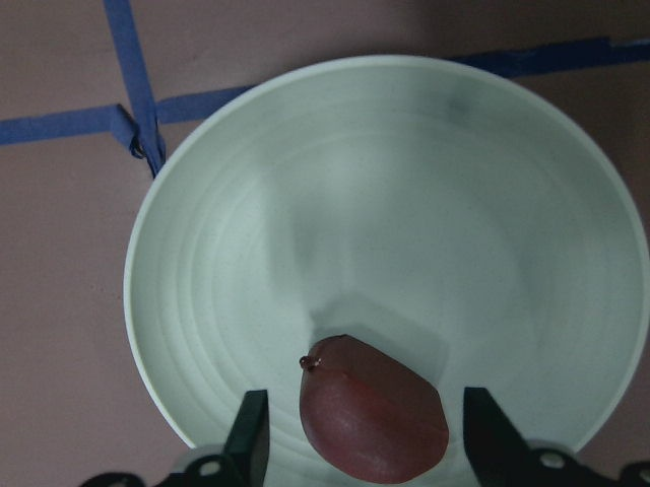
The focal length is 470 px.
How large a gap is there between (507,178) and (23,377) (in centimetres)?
24.4

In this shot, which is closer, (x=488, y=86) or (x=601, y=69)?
(x=488, y=86)

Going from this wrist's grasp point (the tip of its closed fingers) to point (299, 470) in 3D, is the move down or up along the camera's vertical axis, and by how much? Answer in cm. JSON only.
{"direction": "down", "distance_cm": 4.8}

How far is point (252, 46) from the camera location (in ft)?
0.578

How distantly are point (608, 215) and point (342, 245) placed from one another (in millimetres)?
99

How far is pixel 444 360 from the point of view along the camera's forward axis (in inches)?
8.32

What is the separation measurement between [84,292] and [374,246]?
13.4 cm

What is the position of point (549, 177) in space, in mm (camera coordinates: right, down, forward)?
(82, -25, 173)

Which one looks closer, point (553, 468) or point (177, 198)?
point (553, 468)

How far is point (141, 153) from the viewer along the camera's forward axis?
192 mm

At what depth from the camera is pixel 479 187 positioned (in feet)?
0.603

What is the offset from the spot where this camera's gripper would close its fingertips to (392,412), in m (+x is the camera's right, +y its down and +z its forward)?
(0.012, 0.005, 0.016)

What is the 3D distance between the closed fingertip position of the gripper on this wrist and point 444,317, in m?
0.064

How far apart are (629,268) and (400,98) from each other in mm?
103

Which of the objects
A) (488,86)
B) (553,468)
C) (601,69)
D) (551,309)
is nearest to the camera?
(553,468)

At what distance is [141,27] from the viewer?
0.176 m

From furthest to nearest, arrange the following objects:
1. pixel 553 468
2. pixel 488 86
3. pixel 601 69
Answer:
pixel 601 69, pixel 488 86, pixel 553 468

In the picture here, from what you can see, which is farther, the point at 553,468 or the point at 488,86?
the point at 488,86

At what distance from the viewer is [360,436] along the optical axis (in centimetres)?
17.4

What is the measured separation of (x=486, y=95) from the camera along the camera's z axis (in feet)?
0.509

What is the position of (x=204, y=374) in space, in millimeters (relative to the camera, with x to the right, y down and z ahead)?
(-55, 58, 211)

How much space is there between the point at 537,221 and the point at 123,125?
0.169m

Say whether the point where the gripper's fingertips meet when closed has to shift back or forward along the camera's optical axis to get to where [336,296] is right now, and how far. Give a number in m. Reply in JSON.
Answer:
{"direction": "forward", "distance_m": 0.044}

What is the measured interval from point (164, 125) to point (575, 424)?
207 millimetres

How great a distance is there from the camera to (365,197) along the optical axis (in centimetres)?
18.9

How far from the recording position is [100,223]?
0.204 metres

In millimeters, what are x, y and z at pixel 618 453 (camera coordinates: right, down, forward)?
(140, 101, 226)
